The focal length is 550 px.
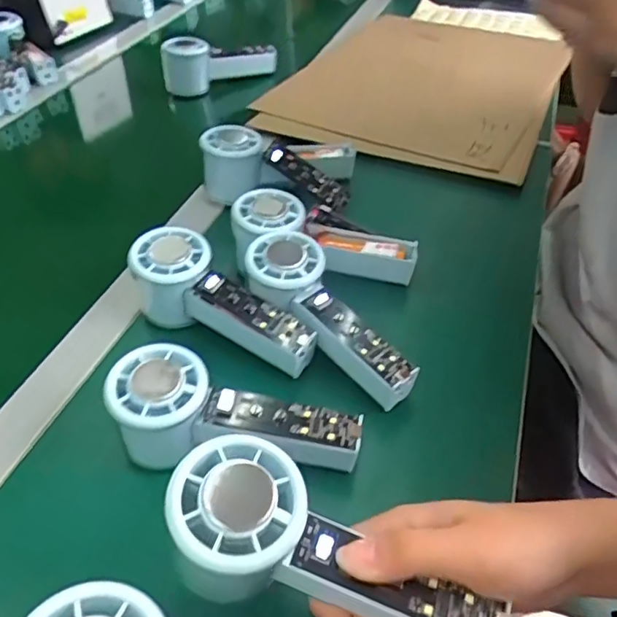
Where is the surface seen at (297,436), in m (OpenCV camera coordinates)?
(-0.006, 0.076, 0.325)

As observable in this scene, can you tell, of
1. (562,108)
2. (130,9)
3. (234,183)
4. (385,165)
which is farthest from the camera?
(562,108)

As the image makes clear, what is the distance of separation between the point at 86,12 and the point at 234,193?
0.529m

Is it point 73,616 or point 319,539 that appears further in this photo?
point 319,539

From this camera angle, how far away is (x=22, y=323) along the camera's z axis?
1525mm

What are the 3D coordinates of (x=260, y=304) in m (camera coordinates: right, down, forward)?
(-0.035, -0.003, 0.394)

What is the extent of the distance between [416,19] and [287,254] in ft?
2.284

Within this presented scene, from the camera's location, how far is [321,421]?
1.089 ft

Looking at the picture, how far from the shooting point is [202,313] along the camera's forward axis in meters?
0.408

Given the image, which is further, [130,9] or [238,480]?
[130,9]

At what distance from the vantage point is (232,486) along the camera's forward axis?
0.755 ft

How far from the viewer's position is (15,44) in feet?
2.461

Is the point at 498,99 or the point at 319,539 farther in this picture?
the point at 498,99

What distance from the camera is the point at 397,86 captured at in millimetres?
1014

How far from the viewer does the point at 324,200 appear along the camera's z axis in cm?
53.6

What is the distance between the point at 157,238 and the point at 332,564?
0.890 feet

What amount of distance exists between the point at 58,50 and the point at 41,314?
2.842ft

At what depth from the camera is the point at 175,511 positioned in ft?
0.735

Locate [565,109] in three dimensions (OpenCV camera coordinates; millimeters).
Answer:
(667, -516, 1426)

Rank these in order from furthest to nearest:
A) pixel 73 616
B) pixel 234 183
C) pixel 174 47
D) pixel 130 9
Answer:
pixel 130 9, pixel 174 47, pixel 234 183, pixel 73 616

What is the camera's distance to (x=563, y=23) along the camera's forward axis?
0.295 m

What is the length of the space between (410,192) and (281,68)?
93.0 cm
